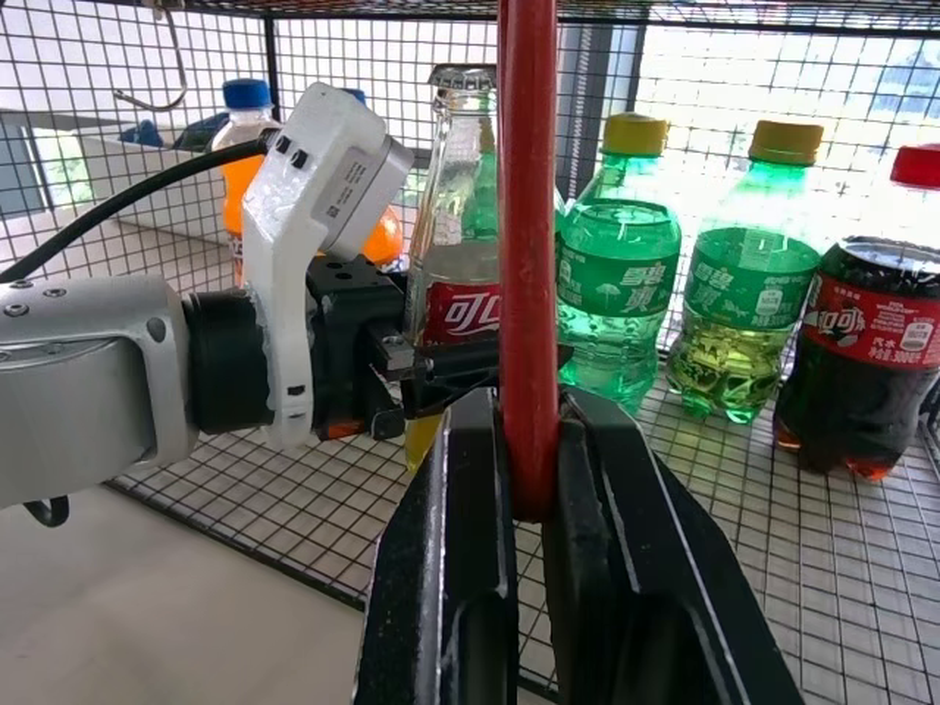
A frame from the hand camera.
[request] The cap at (x=782, y=143) is how far from the camera in cm?
[reply] 27.2 centimetres.
[request] Edge to edge, how wide is the cap at (x=782, y=143) in cm?
[reply] 1.9 centimetres.
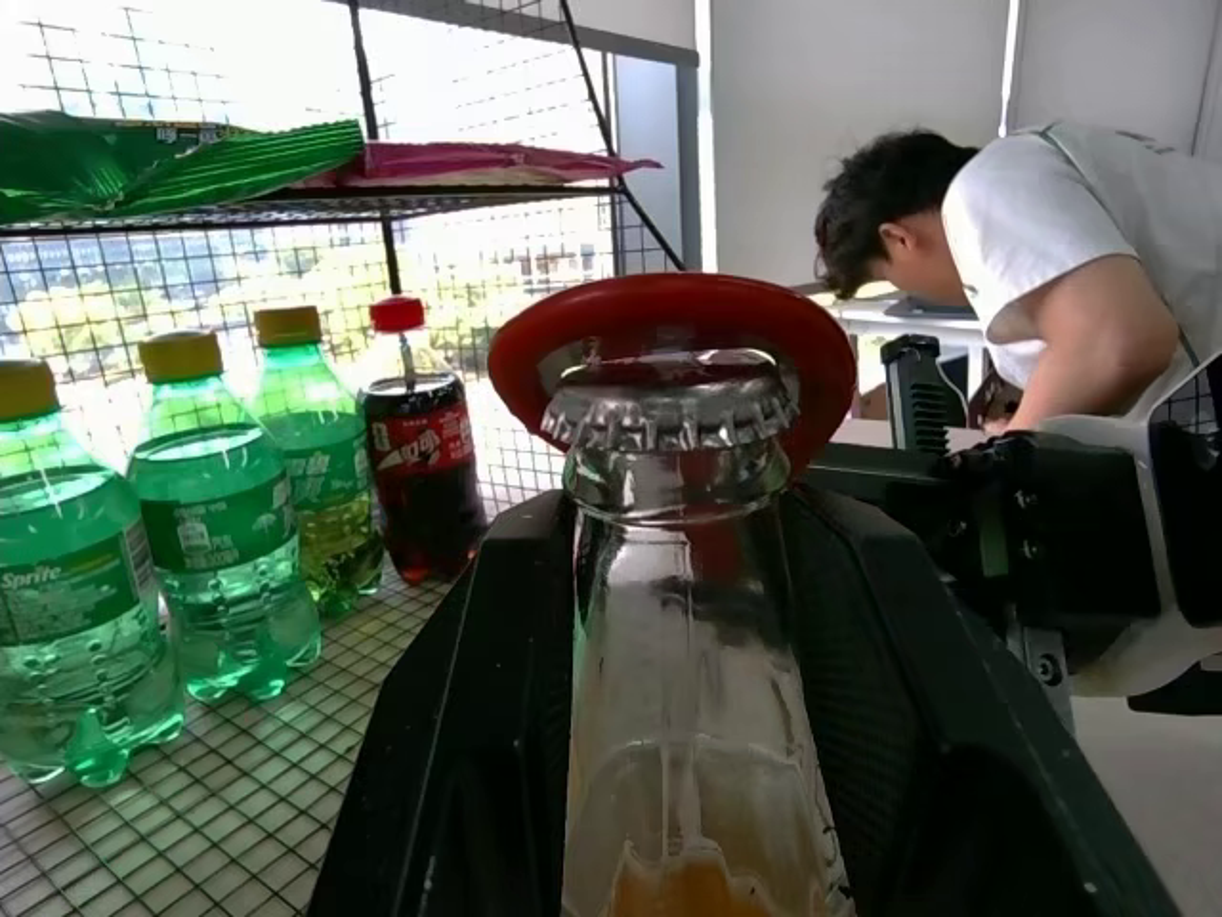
[request] The white shirt is how far from the camera in cm?
[reply] 84.4 centimetres.
